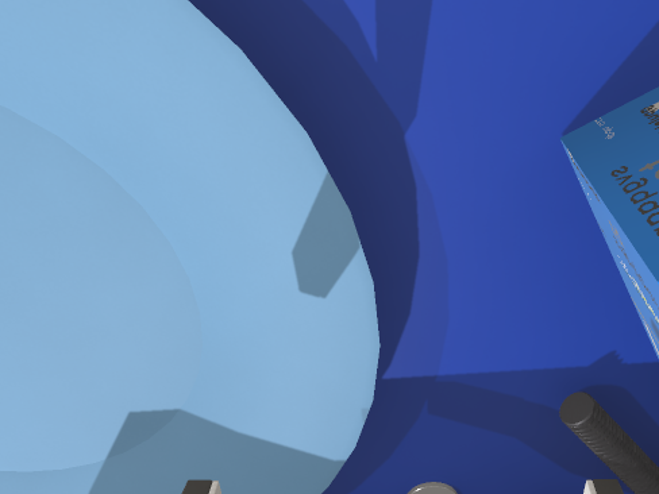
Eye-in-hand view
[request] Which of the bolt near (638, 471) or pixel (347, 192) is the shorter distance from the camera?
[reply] Pixel (347, 192) is closer.
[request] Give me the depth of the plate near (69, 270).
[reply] The camera is 16.3 cm from the plate near (69, 270).
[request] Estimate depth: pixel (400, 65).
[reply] About 13.3 cm.
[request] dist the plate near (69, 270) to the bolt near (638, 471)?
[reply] I'd say 17.7 cm.
